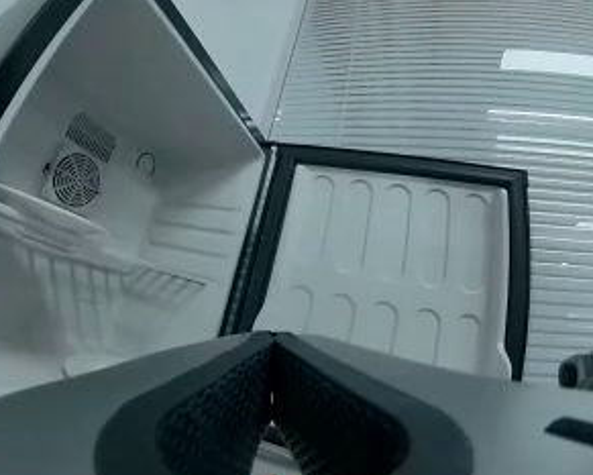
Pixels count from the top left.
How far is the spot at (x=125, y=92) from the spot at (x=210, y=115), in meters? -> around 0.13 m
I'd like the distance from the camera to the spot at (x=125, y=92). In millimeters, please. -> around 357 mm
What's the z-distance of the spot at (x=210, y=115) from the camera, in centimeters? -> around 41 cm
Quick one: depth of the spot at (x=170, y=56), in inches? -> around 12 in
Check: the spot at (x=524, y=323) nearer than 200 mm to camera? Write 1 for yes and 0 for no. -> 0
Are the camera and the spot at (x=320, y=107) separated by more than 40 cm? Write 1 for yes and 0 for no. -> 1
